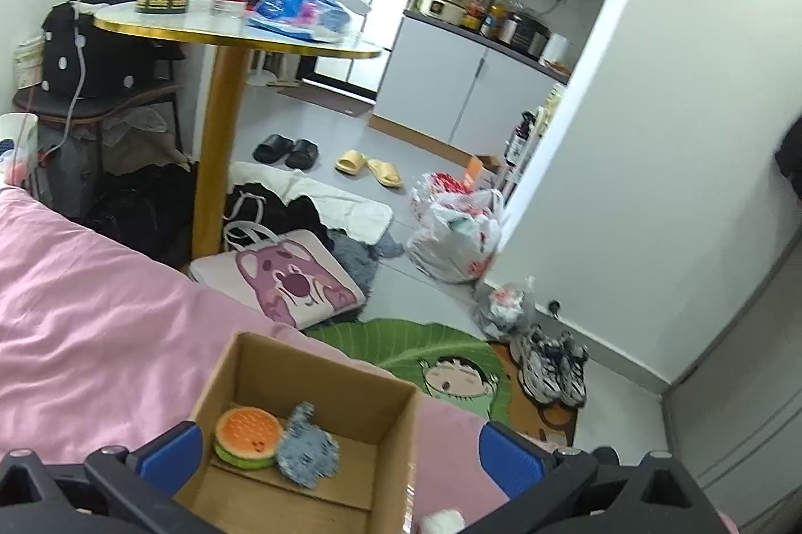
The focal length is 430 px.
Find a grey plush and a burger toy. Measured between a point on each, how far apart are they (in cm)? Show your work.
Grey plush: pixel (307, 446), depth ≈ 32.2 cm
Burger toy: pixel (249, 435), depth ≈ 30.5 cm
Offset across the image ≈ 4.4 cm
Depth offset = 32.2 − 30.5 = 1.7 cm
Straight-line distance = √(offset across the image² + depth offset²) = √(4.4² + 1.7²) = 4.7 cm
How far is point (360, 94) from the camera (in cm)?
251.6
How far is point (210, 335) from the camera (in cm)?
40.0
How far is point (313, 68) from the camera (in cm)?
251.0
